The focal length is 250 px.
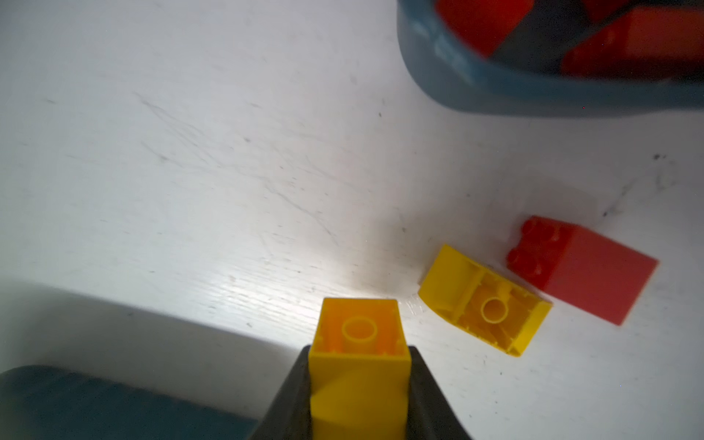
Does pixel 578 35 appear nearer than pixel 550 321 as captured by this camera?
Yes

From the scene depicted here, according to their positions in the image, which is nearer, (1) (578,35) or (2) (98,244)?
(1) (578,35)

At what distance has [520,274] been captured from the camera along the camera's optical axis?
0.129m

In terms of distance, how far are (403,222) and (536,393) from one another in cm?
12.9

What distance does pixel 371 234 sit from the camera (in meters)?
0.145

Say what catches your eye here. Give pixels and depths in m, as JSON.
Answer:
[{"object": "yellow lego", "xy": [360, 365], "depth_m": 0.073}, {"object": "red lego", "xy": [583, 266], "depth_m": 0.110}]

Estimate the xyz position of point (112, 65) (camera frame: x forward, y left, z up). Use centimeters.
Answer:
(14.2, 14.2, 8.3)

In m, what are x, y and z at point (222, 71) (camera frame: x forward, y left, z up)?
(0.139, 0.075, 0.077)

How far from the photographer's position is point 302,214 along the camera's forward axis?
0.146 meters

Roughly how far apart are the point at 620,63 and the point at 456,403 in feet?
0.596

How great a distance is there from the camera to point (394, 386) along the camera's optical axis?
0.073 meters

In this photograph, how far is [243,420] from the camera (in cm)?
15.8

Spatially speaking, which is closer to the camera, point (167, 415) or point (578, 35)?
point (578, 35)

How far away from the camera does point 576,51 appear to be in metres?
0.112

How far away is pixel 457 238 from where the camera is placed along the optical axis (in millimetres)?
142

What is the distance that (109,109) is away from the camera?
146mm

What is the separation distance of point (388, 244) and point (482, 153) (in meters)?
0.070

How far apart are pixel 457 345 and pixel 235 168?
0.547 feet
